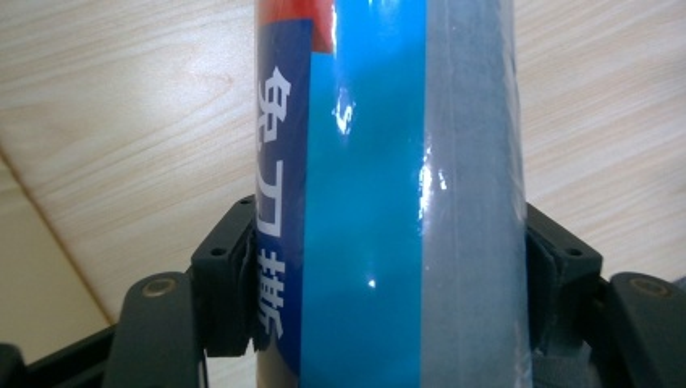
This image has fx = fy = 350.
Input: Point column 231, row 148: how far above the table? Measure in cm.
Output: 0.0
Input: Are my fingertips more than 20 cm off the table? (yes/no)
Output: no
